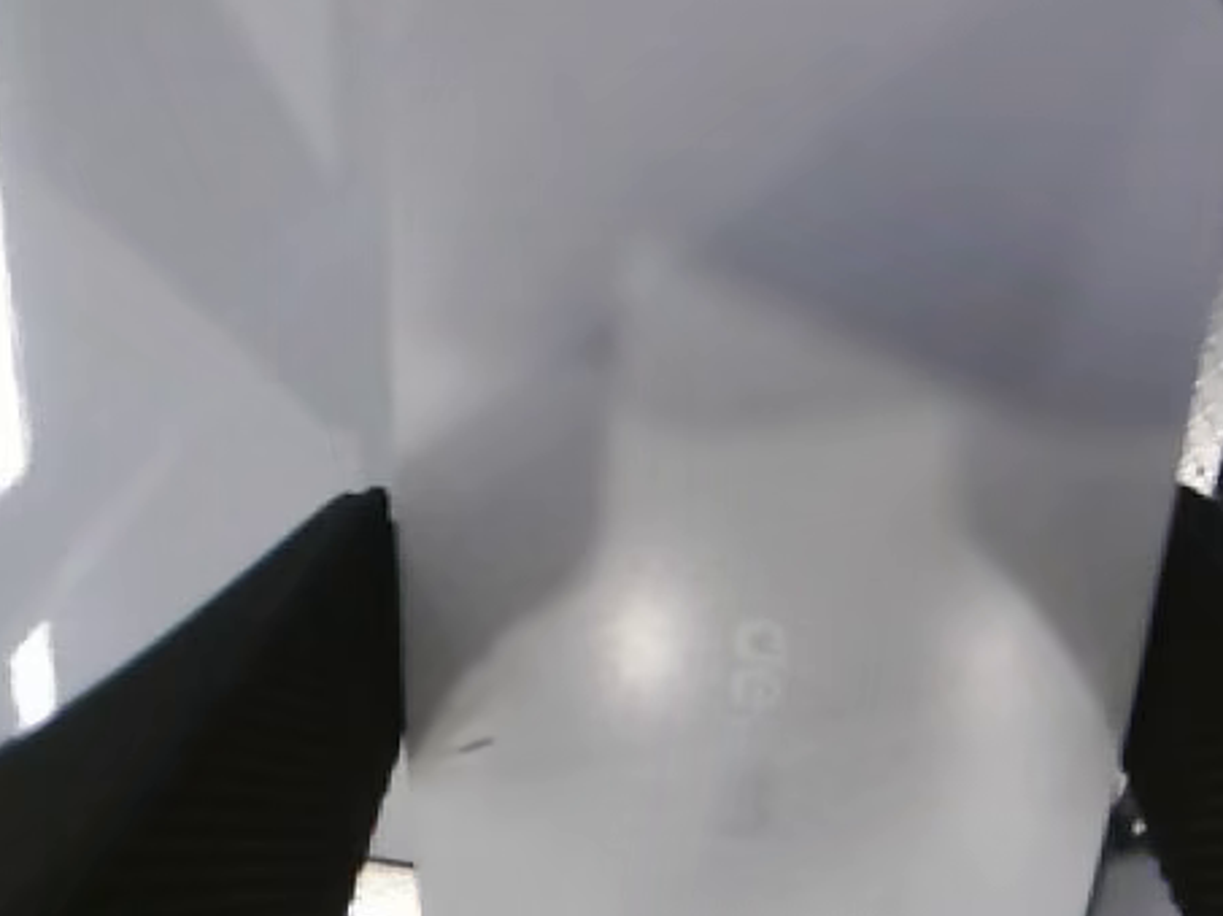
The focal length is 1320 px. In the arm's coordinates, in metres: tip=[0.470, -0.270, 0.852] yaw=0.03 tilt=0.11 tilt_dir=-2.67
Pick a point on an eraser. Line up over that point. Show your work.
Eraser: at (811, 366)
Spot straight below the gripper: (752, 566)
Error right in the image: about 0.006 m
Error up in the image: about 0.027 m
Image right, in the arm's axes = (cos(yaw), sin(yaw)) = (cos(0.03), sin(0.03)) = (1.000, 0.030)
Image up, in the arm's axes = (-sin(yaw), cos(yaw)) = (-0.030, 1.000)
Move = error right * image right + error up * image up = 0.006 * (1.000, 0.030) + 0.027 * (-0.030, 1.000) = (0.005, 0.027) m
Goal = tip + move = (0.470, -0.270) + (0.005, 0.027) = (0.475, -0.243) m
Distance to move = sqrt(0.005^2 + 0.027^2) = 0.027 m
Lined up before the move (within 0.02 m)? 0.027 >= 0.02, so no
